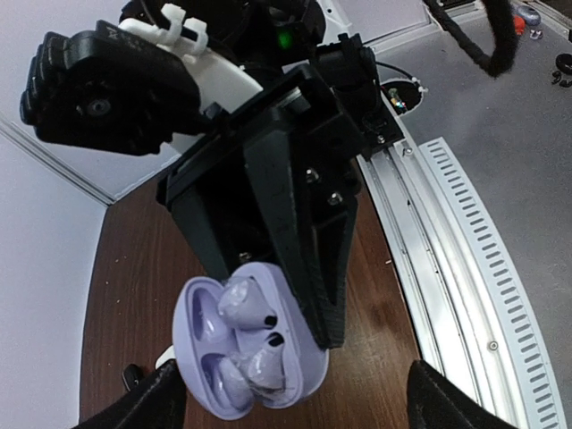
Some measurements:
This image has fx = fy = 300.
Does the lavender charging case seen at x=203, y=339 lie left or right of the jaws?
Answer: Left.
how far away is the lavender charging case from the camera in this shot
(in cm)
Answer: ~8.7 cm.
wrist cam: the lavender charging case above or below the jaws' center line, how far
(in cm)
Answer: 1.8 cm up.
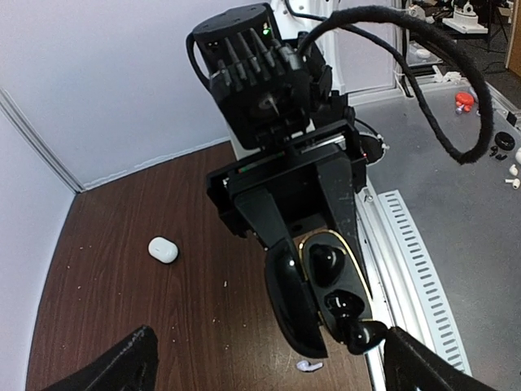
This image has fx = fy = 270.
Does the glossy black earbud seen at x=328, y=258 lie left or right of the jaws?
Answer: Right.
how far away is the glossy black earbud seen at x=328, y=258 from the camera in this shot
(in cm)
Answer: ~11.3 cm.
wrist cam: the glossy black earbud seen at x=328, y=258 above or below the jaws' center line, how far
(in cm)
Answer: 1.9 cm up.
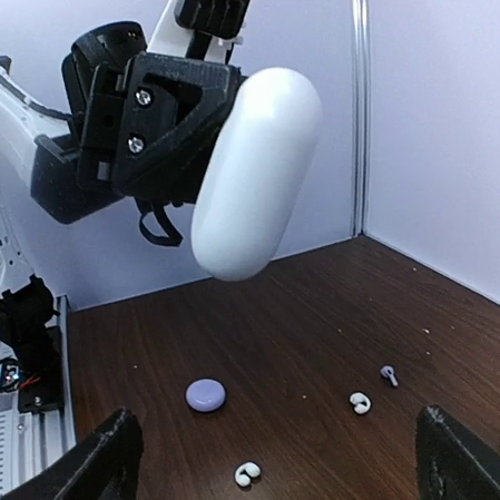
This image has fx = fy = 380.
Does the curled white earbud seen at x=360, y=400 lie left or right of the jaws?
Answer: Right.
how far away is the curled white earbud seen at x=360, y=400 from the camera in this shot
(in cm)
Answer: ~42.6 cm.
